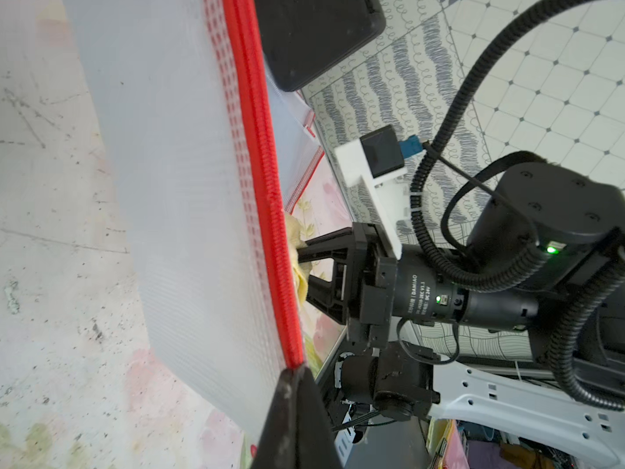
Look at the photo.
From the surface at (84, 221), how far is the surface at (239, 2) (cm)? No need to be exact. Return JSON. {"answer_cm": 27}
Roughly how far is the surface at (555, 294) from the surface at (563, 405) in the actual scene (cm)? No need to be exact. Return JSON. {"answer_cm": 26}
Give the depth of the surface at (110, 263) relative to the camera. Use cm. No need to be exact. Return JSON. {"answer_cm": 26}
